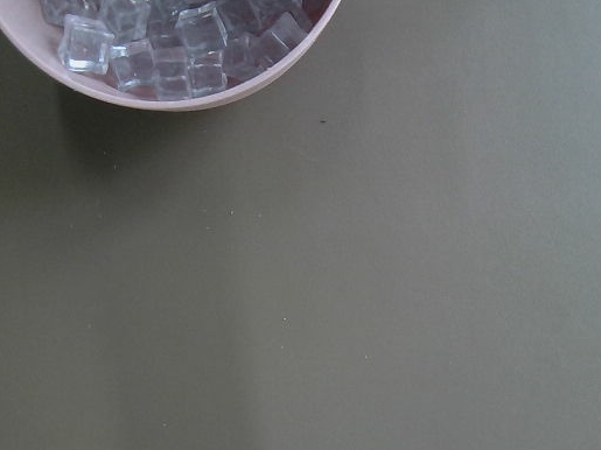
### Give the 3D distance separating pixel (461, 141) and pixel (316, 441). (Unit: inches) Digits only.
8.6

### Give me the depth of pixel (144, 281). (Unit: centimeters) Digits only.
35.7

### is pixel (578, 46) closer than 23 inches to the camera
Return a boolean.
true

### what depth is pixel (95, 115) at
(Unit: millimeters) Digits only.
360

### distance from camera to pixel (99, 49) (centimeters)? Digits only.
29.9

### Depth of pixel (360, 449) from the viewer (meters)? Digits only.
0.350

